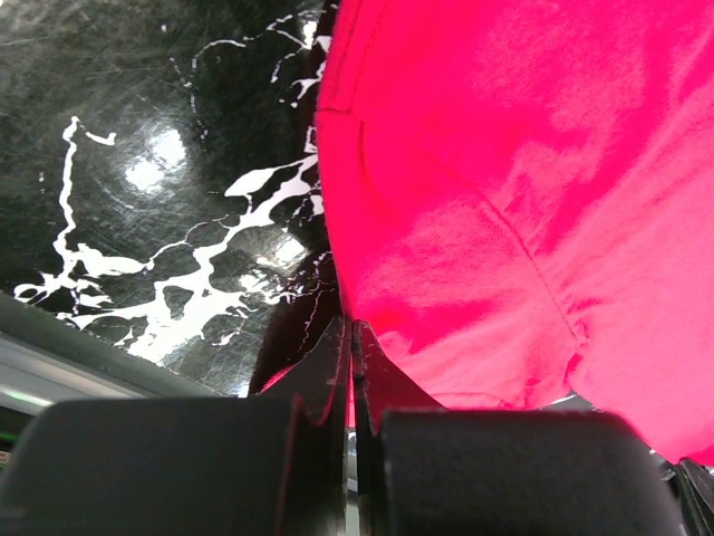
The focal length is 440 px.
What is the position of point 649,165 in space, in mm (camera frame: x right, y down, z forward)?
(113, -41, 167)

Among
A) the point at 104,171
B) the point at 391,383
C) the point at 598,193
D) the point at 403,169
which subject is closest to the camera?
the point at 391,383

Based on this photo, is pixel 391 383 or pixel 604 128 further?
pixel 604 128

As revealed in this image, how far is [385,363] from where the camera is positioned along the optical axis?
105 mm

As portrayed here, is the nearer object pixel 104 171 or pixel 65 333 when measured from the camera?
pixel 104 171

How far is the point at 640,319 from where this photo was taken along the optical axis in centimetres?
24.6

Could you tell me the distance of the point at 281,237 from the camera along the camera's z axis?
0.488ft

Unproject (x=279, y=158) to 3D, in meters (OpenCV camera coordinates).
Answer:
(-0.024, -0.034, 0.129)

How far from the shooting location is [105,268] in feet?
0.459

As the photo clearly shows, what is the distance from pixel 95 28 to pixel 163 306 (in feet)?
0.295

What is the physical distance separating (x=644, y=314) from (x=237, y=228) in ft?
0.745

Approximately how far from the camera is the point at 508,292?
19.2 cm

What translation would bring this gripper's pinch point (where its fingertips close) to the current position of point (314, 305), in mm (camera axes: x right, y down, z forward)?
(-16, -6, 24)

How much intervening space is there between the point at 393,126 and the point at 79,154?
0.087 m

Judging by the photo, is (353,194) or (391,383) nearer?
(391,383)

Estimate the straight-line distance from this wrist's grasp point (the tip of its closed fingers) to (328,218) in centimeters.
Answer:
3.8

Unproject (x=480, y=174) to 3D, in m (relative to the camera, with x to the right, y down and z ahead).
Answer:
(0.041, -0.033, 0.146)

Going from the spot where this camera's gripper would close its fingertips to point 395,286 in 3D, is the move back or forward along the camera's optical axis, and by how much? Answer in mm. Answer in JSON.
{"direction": "forward", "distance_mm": 25}

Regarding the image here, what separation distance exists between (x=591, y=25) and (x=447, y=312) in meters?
0.115

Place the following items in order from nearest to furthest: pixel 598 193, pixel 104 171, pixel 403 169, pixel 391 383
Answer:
pixel 391 383 < pixel 104 171 < pixel 403 169 < pixel 598 193

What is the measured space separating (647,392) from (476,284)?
0.750 ft

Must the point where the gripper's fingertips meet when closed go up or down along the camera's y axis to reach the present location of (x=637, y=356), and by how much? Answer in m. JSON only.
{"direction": "down", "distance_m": 0.035}

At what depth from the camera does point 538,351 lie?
0.759 ft

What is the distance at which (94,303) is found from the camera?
148 mm

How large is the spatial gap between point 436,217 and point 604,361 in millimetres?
181

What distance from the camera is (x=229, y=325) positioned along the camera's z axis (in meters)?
0.171

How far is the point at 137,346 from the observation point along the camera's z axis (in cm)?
16.6
